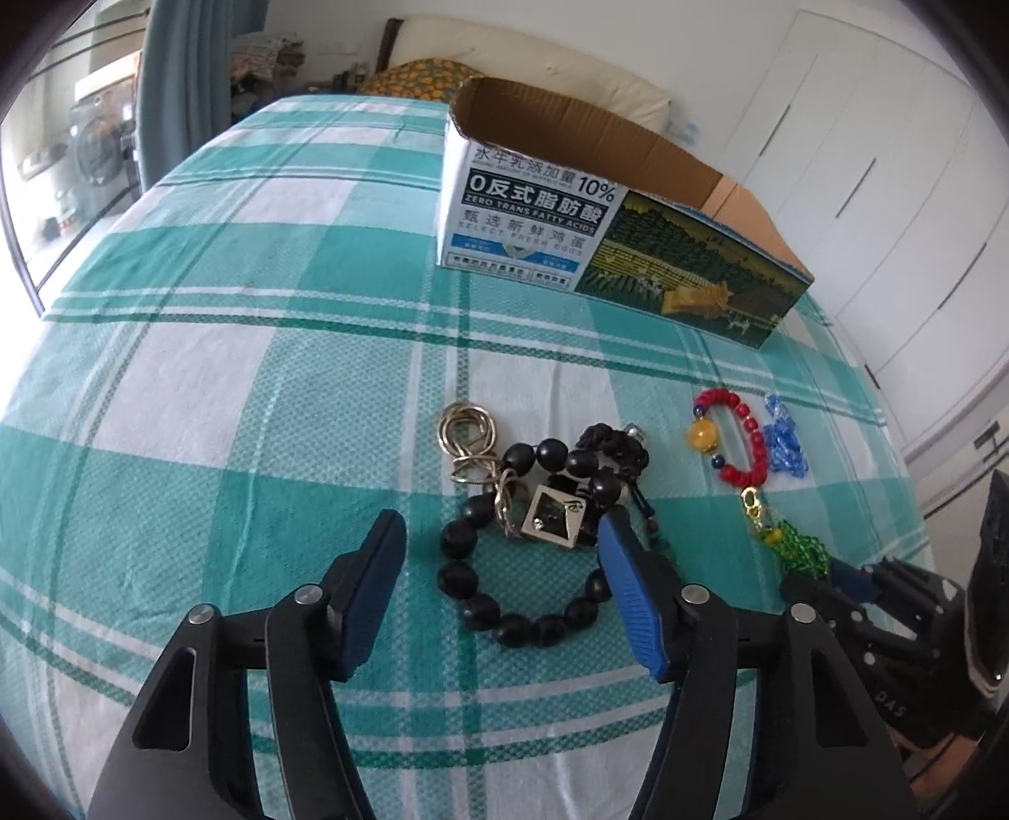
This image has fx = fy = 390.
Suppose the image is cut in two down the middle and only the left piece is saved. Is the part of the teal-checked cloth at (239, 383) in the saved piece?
yes
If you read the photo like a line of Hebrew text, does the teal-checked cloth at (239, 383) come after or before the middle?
after
